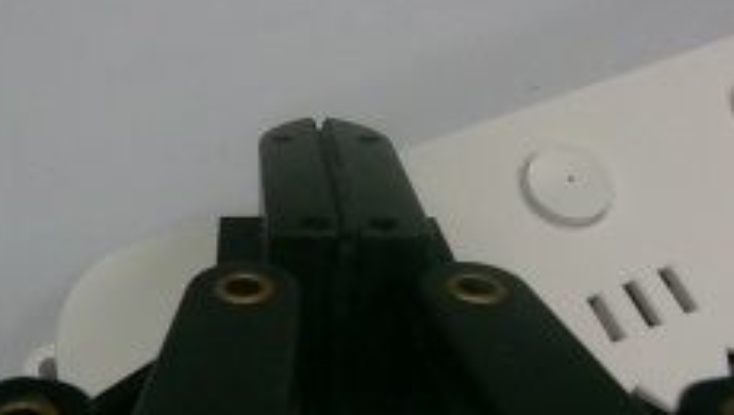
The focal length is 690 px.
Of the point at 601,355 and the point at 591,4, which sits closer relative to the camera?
the point at 601,355

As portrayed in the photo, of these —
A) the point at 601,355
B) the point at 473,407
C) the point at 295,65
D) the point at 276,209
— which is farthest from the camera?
the point at 295,65

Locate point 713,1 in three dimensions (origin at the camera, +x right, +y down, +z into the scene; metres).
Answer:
(0.087, -0.053, 0.191)

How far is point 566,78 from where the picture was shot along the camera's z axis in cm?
17.5

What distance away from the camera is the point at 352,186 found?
0.090 meters

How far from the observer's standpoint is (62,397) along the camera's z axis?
0.196 feet

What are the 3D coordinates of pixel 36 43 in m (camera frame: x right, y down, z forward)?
(-0.086, -0.043, 0.170)

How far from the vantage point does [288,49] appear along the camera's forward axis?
0.174 metres

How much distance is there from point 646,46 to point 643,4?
0.014 m

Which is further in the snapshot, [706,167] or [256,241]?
[706,167]

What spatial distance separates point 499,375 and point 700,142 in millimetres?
86

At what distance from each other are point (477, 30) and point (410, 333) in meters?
0.120

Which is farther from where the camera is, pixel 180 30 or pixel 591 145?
pixel 180 30

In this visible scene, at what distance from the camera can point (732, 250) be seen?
0.399ft

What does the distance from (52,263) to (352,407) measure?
8.7 cm

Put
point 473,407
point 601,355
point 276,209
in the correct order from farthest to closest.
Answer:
1. point 601,355
2. point 276,209
3. point 473,407

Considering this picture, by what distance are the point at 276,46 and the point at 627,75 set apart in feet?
0.269

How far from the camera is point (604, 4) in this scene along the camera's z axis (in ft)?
0.616

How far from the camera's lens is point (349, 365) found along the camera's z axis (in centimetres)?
8.5

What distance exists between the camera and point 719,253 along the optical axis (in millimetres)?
121

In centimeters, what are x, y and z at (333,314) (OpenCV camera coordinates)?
(-0.4, 1.3, 8.2)

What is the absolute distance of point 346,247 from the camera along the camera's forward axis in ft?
0.263

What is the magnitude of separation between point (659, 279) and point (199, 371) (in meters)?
0.084
